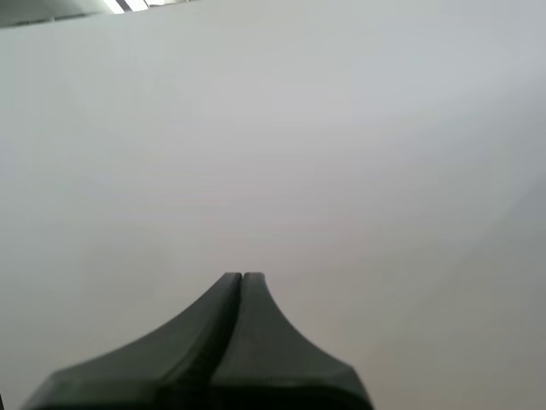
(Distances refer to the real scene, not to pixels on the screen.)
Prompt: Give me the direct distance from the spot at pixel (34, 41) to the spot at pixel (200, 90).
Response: 258 mm.

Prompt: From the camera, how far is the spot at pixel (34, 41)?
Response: 497 mm.

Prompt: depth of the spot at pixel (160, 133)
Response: 519 mm.

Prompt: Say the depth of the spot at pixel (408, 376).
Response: 549 mm.

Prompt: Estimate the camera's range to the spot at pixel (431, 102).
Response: 535 mm.

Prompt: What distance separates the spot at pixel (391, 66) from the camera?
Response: 529 mm.

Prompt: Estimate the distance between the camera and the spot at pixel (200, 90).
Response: 516 mm.

